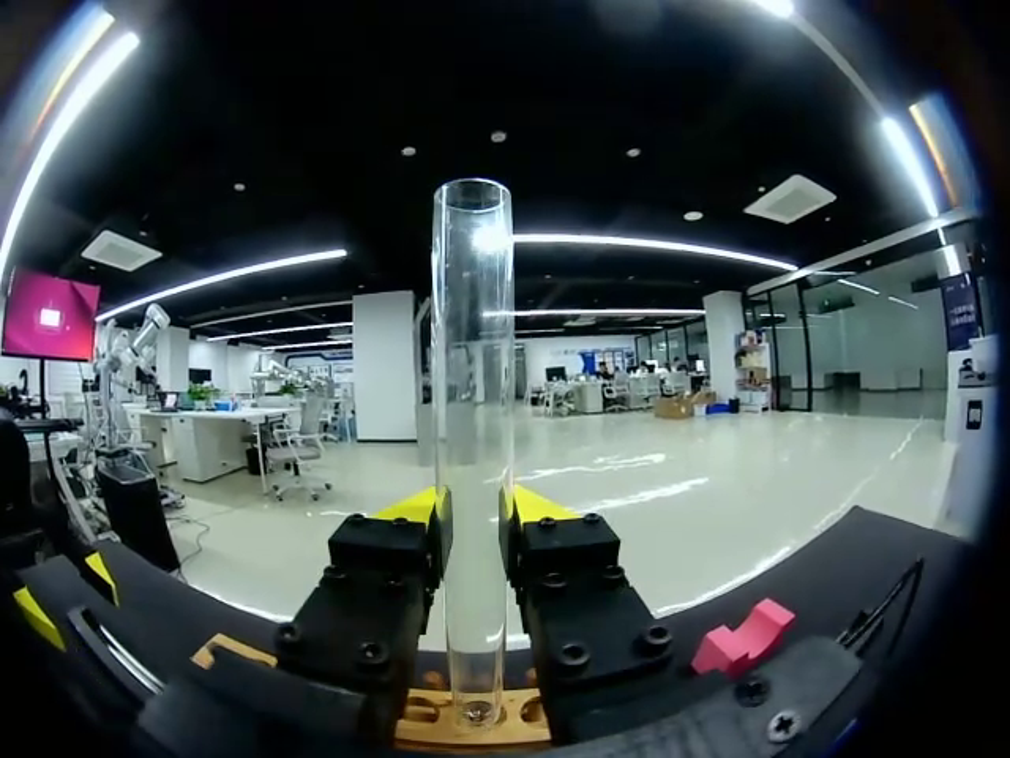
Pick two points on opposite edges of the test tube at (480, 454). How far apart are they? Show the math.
Actual span ≈ 2.2 cm
Edges: (436, 454), (513, 454)
Span in the image = 513 - 436 = 77 px
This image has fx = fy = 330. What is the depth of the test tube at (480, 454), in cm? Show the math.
Depth = focal length × actual span / span in the image = 330 × 2.2 / 77 = 9.4 cm
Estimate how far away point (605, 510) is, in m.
2.150
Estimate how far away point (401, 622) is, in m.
0.052
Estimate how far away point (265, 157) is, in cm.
180.5
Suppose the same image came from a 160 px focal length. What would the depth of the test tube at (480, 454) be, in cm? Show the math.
Depth = focal length × actual span / span in the image = 160 × 2.2 / 77 = 4.6 cm
